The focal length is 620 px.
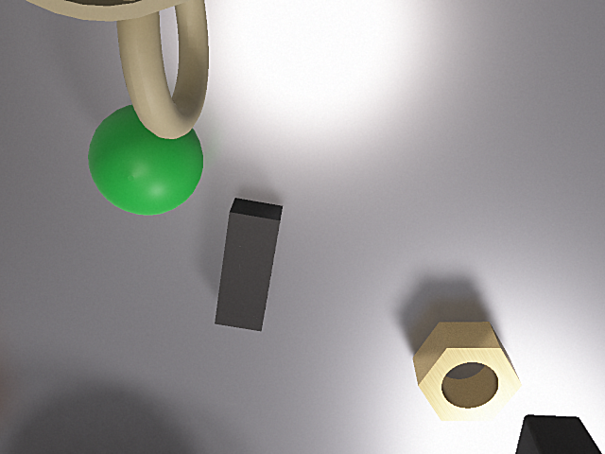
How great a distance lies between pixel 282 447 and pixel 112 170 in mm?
170

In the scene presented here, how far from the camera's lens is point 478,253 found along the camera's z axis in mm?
263

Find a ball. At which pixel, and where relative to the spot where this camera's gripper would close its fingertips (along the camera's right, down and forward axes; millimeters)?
[143,165], offset (-44, -56, 101)

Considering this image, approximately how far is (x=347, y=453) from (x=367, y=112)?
0.563 feet

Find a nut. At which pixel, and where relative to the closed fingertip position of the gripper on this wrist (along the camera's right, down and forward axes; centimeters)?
(475, 389), offset (8.8, 3.8, 17.1)

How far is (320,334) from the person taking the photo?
28.2 centimetres

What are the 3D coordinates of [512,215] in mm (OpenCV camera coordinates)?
(87, -5, 255)

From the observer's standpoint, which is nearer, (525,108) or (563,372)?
(525,108)

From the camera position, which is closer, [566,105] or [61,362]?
[566,105]

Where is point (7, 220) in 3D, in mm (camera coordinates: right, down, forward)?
(-124, -3, 265)

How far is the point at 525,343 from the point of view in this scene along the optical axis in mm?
280

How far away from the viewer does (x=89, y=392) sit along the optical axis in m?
0.30

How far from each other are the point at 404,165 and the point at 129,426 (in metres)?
0.18

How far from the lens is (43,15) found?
0.758ft

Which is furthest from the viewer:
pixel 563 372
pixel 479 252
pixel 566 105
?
pixel 563 372

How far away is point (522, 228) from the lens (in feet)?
0.84

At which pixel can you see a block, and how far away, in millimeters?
[248,264], 252 millimeters

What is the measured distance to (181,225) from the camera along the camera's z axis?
0.863ft

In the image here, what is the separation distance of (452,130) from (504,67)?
30 millimetres

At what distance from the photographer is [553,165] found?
246 mm
